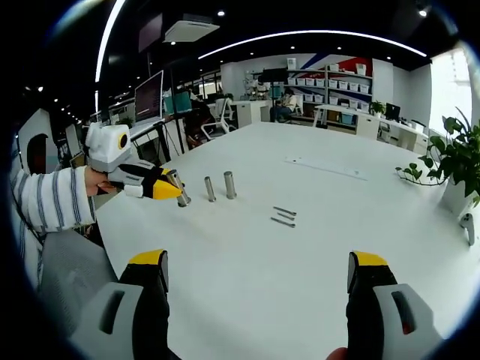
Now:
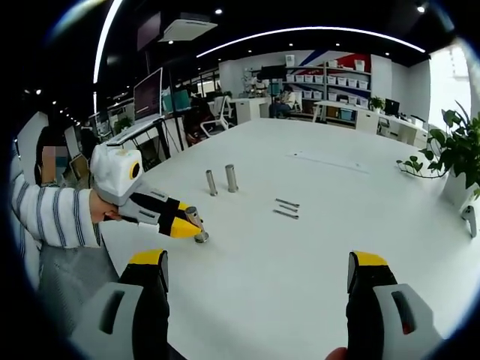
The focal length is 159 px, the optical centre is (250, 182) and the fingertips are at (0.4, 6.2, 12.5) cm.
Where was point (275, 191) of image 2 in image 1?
[273, 197]
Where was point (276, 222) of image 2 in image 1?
[274, 230]
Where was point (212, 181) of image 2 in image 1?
[211, 187]
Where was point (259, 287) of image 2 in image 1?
[256, 292]
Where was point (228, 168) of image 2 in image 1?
[226, 175]
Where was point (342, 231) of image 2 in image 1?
[338, 238]
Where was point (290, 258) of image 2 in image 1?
[286, 265]
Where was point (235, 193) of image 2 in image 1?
[234, 199]
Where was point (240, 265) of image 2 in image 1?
[238, 270]
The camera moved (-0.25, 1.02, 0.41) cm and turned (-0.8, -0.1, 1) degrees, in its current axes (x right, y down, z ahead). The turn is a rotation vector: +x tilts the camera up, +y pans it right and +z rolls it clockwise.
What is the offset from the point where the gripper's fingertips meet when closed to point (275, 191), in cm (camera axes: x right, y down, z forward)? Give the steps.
In image 1: (273, 197)
Lens distortion: small
With the camera's turn undone = (273, 197) rotated by (0.8, 0.1, -1) degrees = (273, 194)
Parallax in y = 194 - 191 = 3 px, too small to triangulate
Depth ≈ 36.3 cm
Right of the camera ≈ 5.9 cm
Down from the camera ≈ 2.0 cm
Offset = (right, down, depth) - fingertips = (5.9, 2.0, 36.3) - (0.4, 6.2, 12.5) = (5.5, -4.2, 23.8) cm
Between the fingers? no
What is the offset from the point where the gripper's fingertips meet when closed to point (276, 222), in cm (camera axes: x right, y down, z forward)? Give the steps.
In image 1: (274, 230)
Lens distortion: small
With the camera's turn undone = (274, 230) rotated by (0.8, 0.1, -1) degrees = (275, 227)
Parallax in y = 227 - 222 = 5 px, too small to triangulate
Depth ≈ 28.3 cm
Right of the camera ≈ 4.9 cm
Down from the camera ≈ 7.3 cm
Offset = (right, down, depth) - fingertips = (4.9, 7.3, 28.3) - (0.4, 6.2, 12.5) = (4.5, 1.1, 15.8) cm
Between the fingers? no
